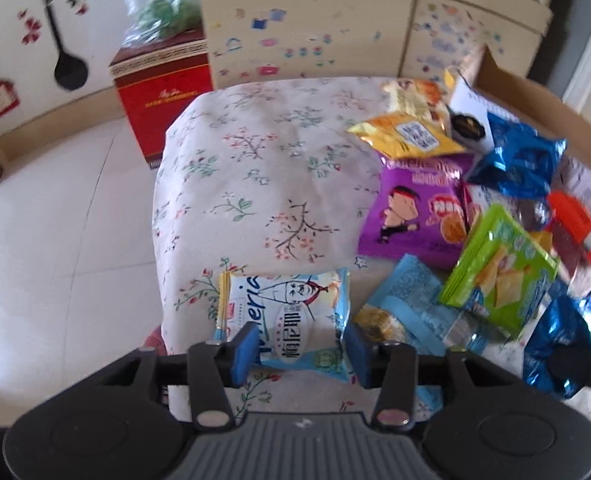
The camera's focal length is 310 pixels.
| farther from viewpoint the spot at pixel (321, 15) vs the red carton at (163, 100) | red carton at (163, 100) |
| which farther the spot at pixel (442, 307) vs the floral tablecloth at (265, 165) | floral tablecloth at (265, 165) |
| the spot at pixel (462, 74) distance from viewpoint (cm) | 24.7 |
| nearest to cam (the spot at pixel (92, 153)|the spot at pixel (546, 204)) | spot at pixel (546, 204) |
